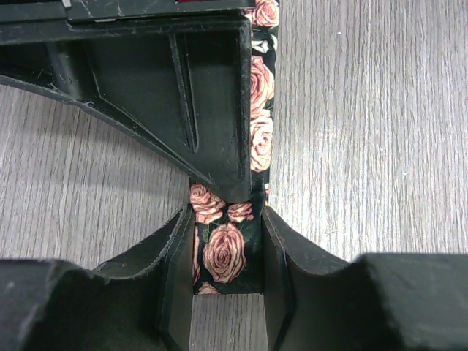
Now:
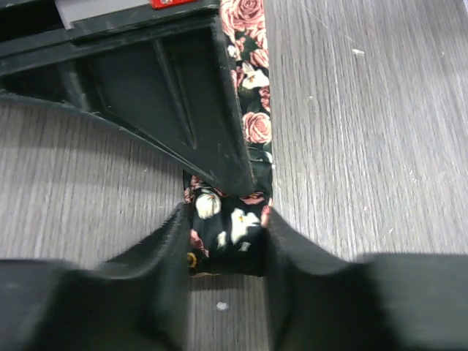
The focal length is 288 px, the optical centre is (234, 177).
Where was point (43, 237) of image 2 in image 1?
[72, 152]
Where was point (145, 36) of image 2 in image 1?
moved
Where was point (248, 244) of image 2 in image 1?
moved
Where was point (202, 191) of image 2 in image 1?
moved
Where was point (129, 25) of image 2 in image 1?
moved
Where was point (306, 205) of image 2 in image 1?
[321, 142]
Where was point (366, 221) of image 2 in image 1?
[380, 163]
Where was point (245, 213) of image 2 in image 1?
moved
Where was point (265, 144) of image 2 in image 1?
moved
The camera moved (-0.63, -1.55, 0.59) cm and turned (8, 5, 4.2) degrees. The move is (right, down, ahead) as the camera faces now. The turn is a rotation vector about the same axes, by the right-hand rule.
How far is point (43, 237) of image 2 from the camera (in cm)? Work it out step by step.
Match in image 1: (72, 152)
Lens distortion: small
Corrected for the turn = (72, 152) rotated by (-8, -5, -4.2) degrees = (37, 206)
Disparity in y = 206 − 237 = -31 px
Pixels from centre = 206 − 177 = 29 px
Depth = (focal length × move down − pixels from centre × move ahead) ÷ disparity = (288 × (-1.55) − 29 × 0.59) ÷ (-31) = (-446.4 − 17.11) ÷ (-31) = -463.51 ÷ (-31) = 15.0 cm
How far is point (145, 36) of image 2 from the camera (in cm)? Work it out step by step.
Match in image 1: it moved, so can't triangulate
Depth by eye ≈ 9.7 cm
